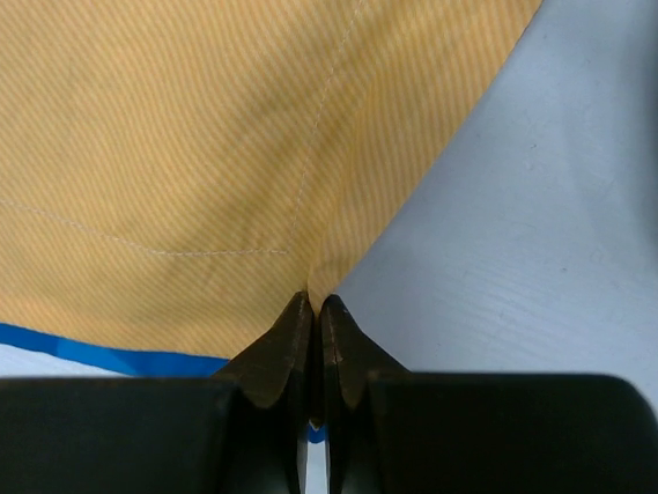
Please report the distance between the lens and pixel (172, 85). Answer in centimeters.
It's roughly 13.1 centimeters from the lens.
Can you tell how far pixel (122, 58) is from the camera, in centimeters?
Close to 12.8 centimeters.
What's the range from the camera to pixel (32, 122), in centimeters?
Roughly 13.4 centimeters from the viewpoint.
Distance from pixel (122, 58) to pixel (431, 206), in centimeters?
Roughly 10.2 centimeters in a straight line.
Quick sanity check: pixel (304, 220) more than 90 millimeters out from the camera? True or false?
true
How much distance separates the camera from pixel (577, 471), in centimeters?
The camera is 3.0 centimeters from pixel (577, 471).
